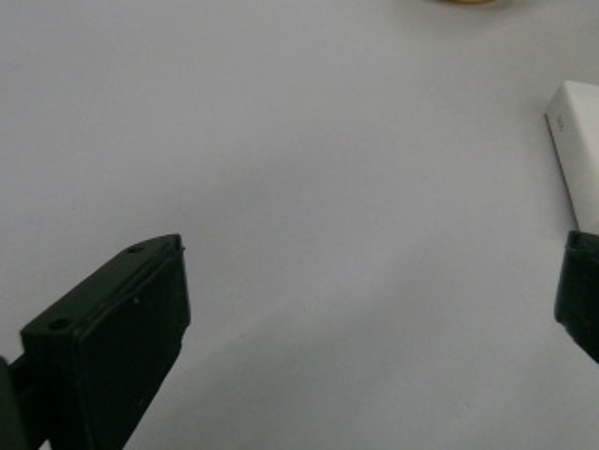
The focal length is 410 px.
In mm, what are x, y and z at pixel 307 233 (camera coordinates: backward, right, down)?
(-155, 3, 3)

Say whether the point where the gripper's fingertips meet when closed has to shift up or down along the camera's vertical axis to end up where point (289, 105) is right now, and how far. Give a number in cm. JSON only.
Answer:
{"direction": "up", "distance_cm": 6.5}

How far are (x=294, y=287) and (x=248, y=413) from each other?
42 millimetres

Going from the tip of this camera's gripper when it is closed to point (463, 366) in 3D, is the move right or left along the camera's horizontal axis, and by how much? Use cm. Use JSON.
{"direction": "right", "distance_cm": 3.4}

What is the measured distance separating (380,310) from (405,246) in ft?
0.095

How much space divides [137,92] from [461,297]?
0.172 m

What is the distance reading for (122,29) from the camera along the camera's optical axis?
232mm

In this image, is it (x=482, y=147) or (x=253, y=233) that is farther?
(x=482, y=147)

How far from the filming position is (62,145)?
178mm

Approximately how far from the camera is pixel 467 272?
0.481 feet

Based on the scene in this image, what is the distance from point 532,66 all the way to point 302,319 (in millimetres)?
210

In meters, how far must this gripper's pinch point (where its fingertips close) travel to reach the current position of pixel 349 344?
0.036

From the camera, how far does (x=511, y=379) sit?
12.4 cm

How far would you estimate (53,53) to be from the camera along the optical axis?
21.6cm

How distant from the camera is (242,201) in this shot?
16.3 centimetres

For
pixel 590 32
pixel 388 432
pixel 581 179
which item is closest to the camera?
pixel 388 432

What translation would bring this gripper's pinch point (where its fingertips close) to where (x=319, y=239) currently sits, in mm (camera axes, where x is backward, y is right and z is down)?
(-41, -10, -2)

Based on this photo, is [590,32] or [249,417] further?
[590,32]

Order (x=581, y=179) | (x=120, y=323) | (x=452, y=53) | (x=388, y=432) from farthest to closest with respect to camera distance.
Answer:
(x=452, y=53), (x=581, y=179), (x=388, y=432), (x=120, y=323)

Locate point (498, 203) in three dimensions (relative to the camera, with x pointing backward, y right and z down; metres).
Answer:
(-0.167, 0.085, -0.009)

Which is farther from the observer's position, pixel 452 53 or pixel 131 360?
pixel 452 53

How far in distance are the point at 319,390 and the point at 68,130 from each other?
15.2cm

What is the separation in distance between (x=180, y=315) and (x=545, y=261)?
136 millimetres

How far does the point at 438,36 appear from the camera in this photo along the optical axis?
0.246 metres

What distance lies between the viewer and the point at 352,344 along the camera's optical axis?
5.13 inches

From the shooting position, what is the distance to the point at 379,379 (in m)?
0.124

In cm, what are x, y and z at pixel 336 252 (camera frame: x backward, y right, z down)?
(-15.1, 1.4, 1.0)
